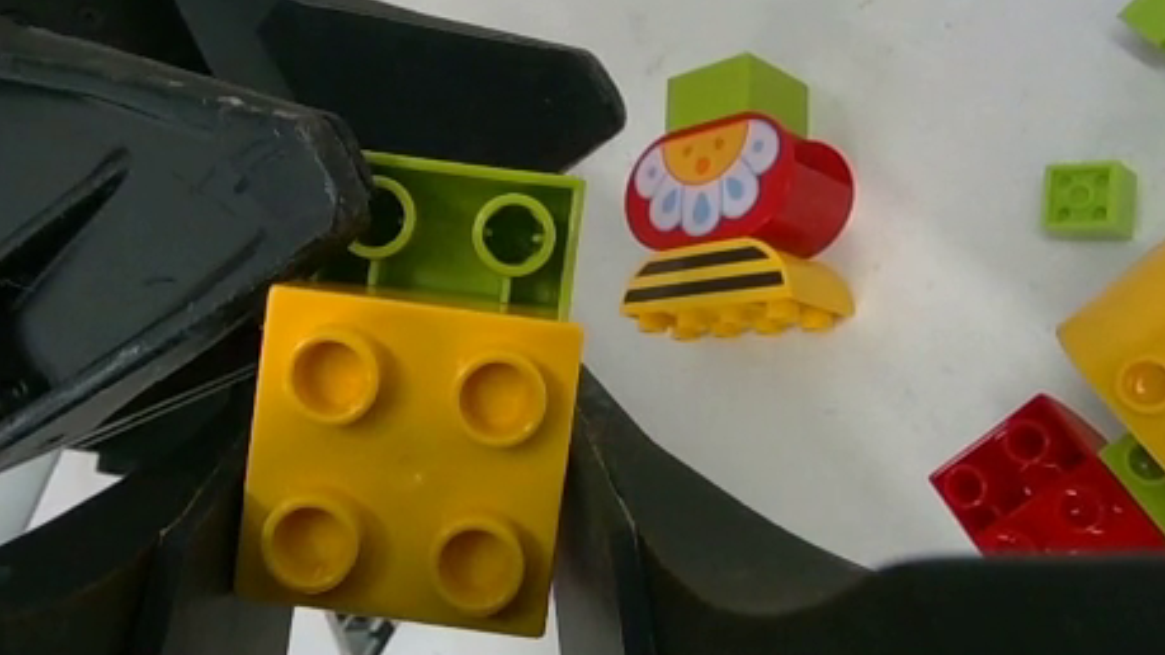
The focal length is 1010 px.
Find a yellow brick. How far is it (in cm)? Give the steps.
Position in the image: (409, 450)
Opposite edges: (252, 439), (562, 480)
Apparent size = √((562 - 252)² + (480 - 439)²) = 313 px
Actual size ≈ 3.2 cm
Depth = focal length · actual size / apparent size = 1010 · 3.2 / 313 = 10.3 cm
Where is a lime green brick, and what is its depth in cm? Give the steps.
Position in the image: (1092, 196)
Opposite edges: (1090, 163), (1090, 237)
Apparent size = 237 - 163 = 74 px
Actual size ≈ 1.8 cm
Depth = focal length · actual size / apparent size = 1010 · 1.8 / 74 = 24.6 cm
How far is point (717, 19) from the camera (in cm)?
35.5
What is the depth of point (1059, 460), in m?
0.20
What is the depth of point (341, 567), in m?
0.10
